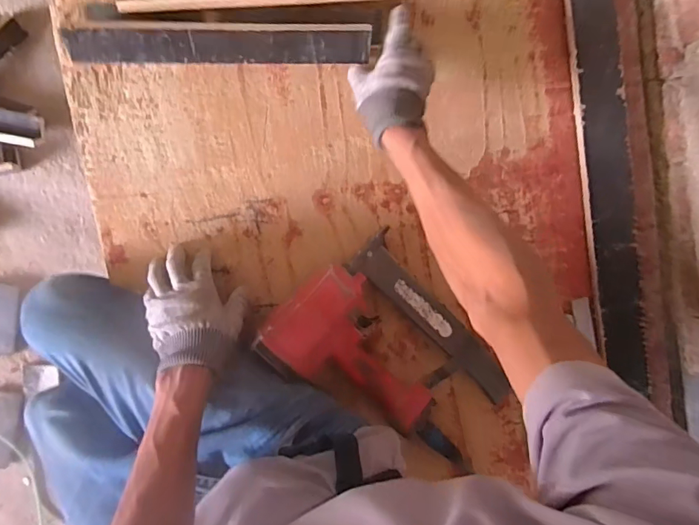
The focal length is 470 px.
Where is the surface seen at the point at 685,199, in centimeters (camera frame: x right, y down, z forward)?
(52.2, -9.8, 72.8)

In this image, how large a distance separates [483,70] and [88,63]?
531 mm

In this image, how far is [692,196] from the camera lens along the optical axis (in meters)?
0.71

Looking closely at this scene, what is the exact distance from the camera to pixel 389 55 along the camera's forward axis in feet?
1.82

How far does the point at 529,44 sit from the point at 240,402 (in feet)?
2.07

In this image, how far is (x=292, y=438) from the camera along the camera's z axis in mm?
560

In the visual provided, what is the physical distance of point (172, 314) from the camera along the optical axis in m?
0.55

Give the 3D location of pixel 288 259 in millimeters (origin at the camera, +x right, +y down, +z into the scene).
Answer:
(-86, -4, 656)

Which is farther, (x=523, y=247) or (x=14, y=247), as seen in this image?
(x=14, y=247)

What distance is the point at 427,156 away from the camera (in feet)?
1.66

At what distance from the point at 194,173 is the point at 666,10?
71.2 cm

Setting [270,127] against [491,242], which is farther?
[270,127]

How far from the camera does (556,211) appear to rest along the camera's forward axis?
2.341ft

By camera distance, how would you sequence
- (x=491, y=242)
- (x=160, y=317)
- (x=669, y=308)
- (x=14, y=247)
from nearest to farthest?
(x=491, y=242) < (x=160, y=317) < (x=669, y=308) < (x=14, y=247)

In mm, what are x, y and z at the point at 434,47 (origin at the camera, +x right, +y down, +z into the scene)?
(119, -300, 653)

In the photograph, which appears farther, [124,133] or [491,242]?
[124,133]

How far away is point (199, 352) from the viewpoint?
0.54 meters

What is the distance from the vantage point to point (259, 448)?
547mm

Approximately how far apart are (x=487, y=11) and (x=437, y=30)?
0.08 m

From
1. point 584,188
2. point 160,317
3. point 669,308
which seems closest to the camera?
point 160,317

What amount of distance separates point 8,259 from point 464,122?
4.043 feet

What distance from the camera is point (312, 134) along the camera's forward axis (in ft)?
2.12

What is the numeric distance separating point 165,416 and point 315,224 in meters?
0.31
